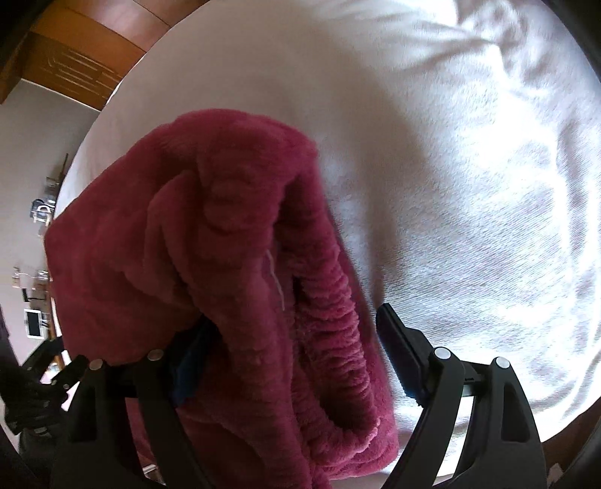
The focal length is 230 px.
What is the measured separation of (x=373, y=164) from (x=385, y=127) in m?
0.024

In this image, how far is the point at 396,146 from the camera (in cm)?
11.2

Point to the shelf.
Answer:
[36,286]

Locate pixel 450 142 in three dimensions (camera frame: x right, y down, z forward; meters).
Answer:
(0.085, -0.057, 0.099)

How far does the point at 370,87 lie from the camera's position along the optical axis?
0.117m

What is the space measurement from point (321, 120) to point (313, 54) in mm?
69

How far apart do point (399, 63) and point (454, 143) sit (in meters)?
0.071

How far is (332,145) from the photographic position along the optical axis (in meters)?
0.125

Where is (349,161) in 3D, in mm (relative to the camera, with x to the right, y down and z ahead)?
(30, -48, 124)

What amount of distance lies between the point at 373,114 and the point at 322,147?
3.7 centimetres

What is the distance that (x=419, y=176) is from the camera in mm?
110

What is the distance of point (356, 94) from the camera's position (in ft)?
0.393

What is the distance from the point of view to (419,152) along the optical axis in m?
0.107

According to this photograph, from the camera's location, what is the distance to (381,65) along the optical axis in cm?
11.5

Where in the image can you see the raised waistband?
(338, 339)

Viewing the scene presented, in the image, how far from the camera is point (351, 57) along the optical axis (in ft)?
0.399
